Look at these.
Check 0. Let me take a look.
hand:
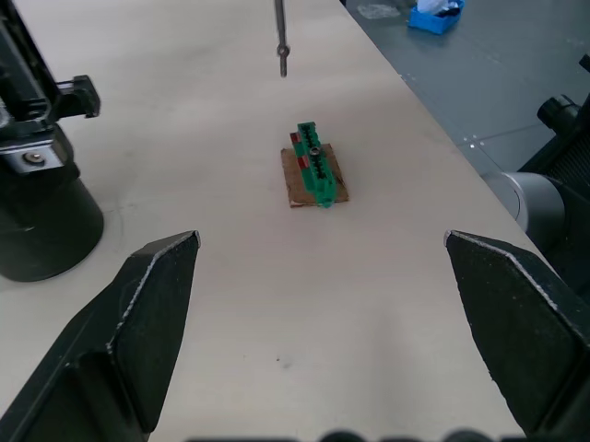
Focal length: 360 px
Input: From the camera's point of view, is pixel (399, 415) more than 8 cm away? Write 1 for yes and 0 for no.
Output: 1
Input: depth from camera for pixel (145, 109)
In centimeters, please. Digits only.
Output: 22.6
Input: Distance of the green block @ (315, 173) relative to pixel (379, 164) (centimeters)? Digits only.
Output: 4.2
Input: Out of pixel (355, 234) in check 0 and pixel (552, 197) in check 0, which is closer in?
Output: pixel (355, 234) in check 0
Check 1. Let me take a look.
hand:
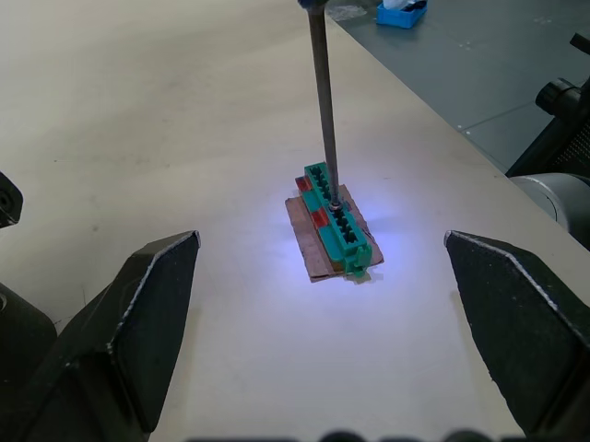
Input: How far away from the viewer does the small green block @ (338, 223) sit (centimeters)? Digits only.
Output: 13.1
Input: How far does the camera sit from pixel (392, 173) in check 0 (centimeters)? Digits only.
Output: 18.2
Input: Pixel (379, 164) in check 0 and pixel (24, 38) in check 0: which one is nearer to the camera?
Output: pixel (24, 38) in check 0
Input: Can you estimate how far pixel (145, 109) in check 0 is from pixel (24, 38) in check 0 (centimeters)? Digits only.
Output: 12.3
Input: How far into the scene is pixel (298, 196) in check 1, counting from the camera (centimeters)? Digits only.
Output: 15.8
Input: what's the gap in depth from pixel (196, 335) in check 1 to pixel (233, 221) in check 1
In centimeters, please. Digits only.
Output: 3.1
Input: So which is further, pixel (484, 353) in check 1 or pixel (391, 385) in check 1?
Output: pixel (391, 385) in check 1
